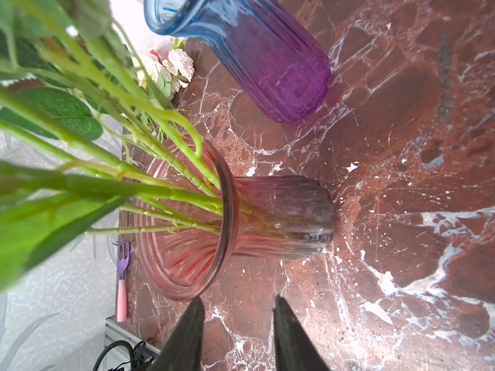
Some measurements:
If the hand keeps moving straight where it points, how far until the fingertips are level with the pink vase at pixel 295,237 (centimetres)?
10.2 centimetres
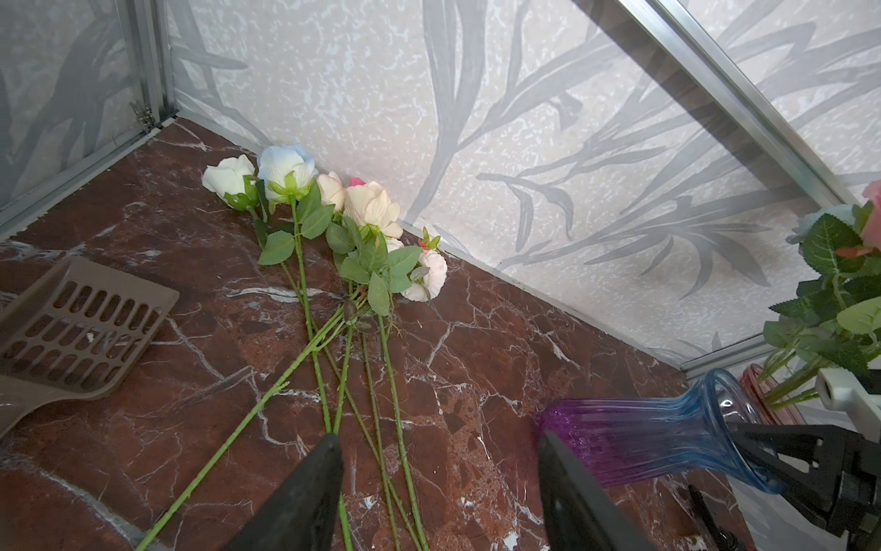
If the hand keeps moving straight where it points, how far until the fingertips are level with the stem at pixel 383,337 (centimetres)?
24.5 centimetres
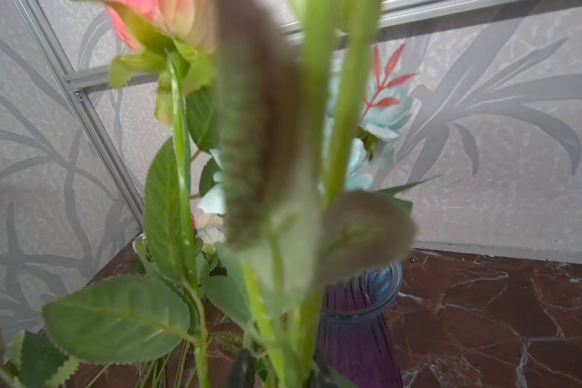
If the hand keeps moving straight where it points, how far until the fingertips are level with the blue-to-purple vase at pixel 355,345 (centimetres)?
12.7 centimetres
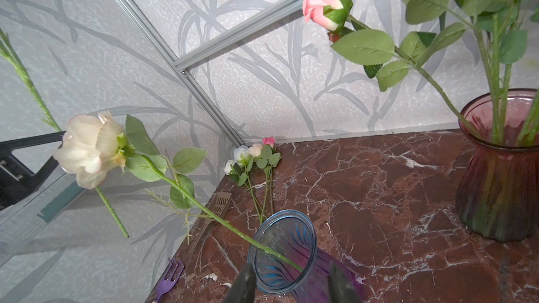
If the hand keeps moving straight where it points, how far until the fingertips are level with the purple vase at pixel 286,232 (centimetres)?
16.6 centimetres
